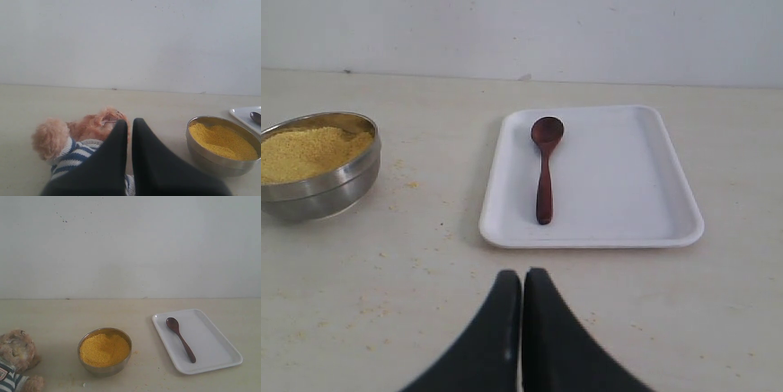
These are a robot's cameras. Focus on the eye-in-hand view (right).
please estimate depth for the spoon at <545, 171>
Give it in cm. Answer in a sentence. The spoon at <545, 171> sits 46.7 cm from the camera.
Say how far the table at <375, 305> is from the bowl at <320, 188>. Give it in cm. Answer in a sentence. The real-world distance between the table at <375, 305> and the bowl at <320, 188> is approximately 12.1 cm.
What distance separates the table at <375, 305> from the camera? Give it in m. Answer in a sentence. Measured from the camera, the table at <375, 305> is 0.352 m away.
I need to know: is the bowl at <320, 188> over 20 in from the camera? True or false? false
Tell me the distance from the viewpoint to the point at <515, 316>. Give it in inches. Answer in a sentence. The camera sees the point at <515, 316> at a depth of 3.6 in.
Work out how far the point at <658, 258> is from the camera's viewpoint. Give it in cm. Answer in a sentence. Relative to the camera, the point at <658, 258> sits at a depth of 36.8 cm.
